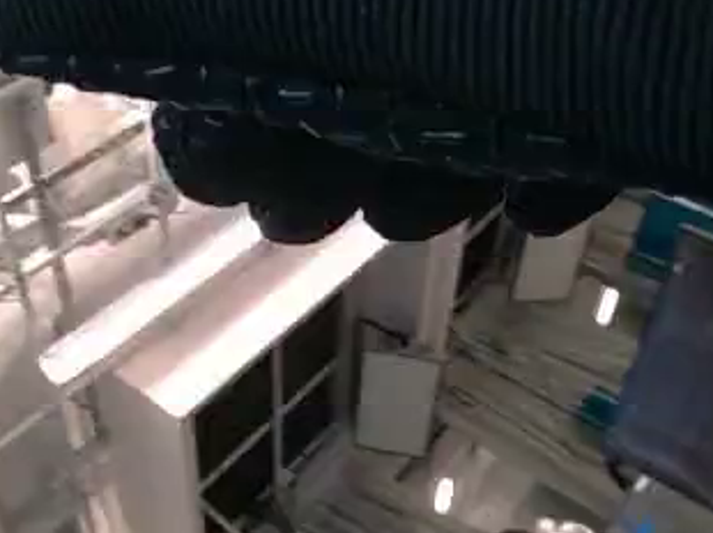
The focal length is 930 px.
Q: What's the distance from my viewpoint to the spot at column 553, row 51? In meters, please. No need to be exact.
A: Approx. 0.06 meters.
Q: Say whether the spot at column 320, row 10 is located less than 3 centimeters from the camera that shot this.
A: Nope.
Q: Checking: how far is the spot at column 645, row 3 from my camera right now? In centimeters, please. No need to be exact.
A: Approx. 6 centimeters.
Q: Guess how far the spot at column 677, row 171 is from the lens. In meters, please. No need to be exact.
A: Approx. 0.06 meters.
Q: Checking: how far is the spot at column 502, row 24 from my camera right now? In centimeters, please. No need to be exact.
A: Approx. 6 centimeters.
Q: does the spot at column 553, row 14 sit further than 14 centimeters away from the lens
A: Nope.
